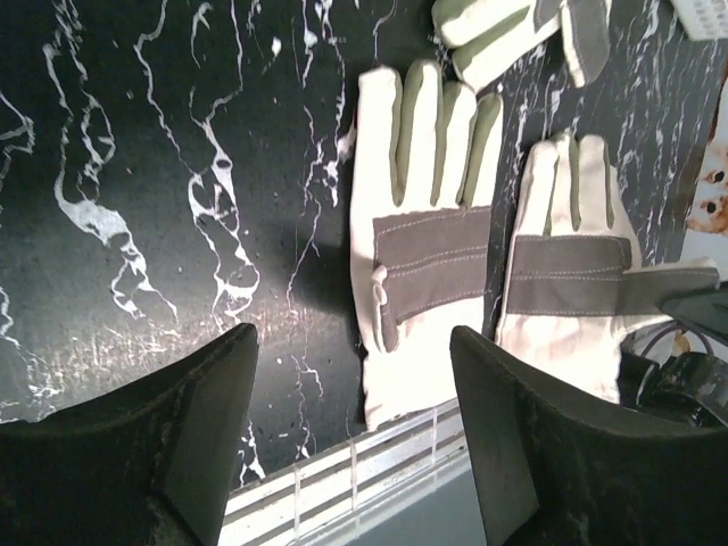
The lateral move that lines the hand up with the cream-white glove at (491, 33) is 9.3 centimetres to the right.
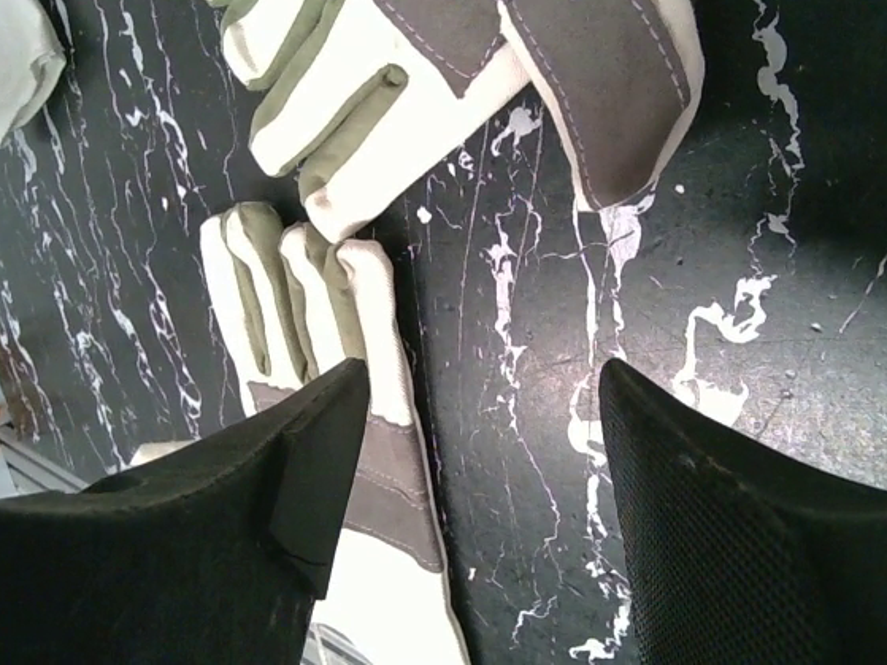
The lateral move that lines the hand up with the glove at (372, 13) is 3.8 centimetres to the left.
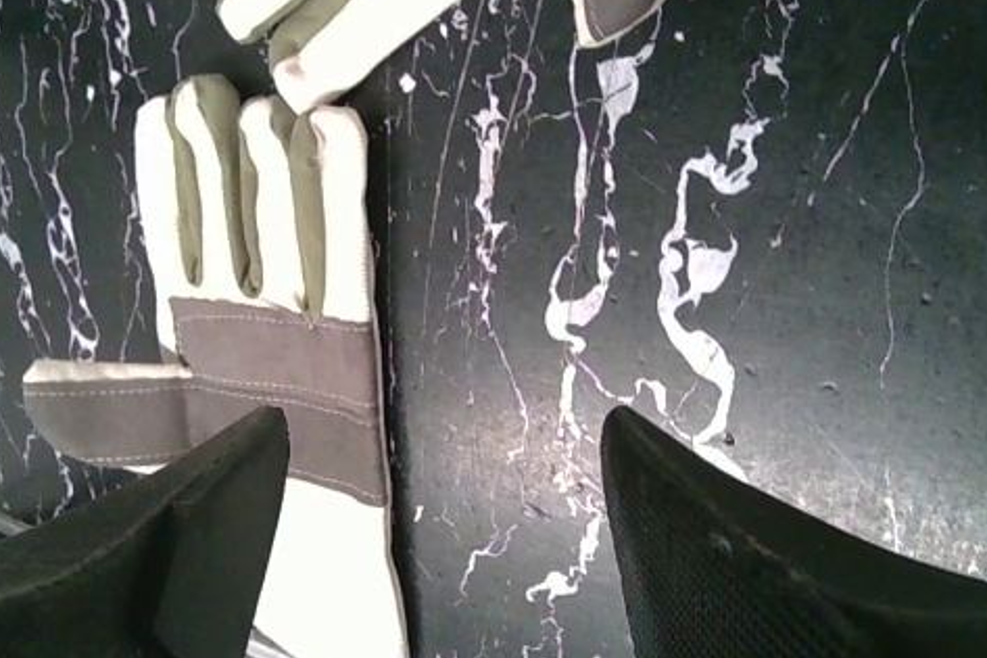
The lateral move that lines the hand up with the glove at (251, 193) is 8.1 centimetres to the left.
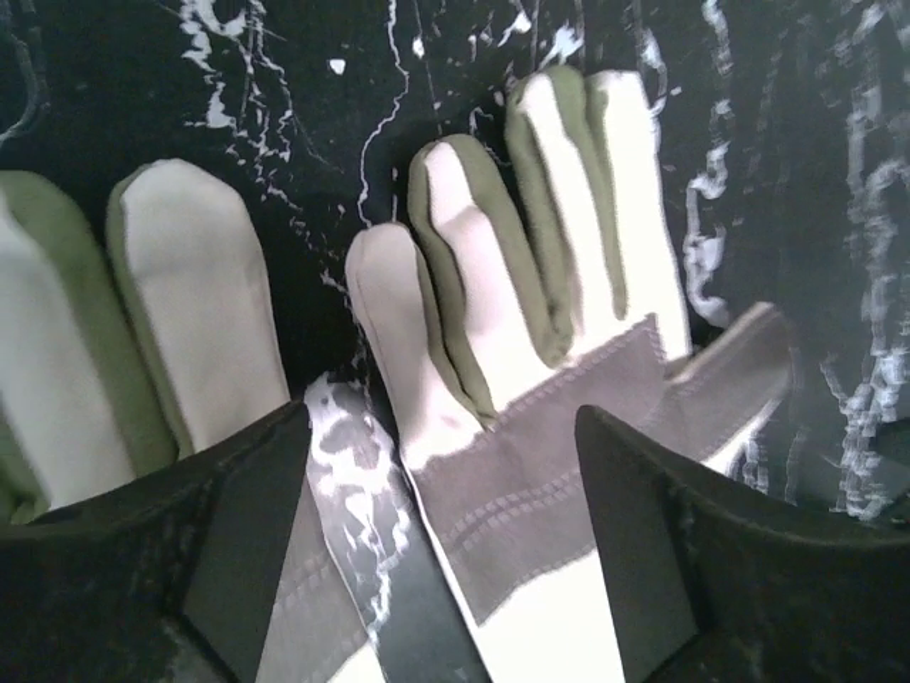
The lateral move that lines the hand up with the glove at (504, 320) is 2.0 centimetres to the right.
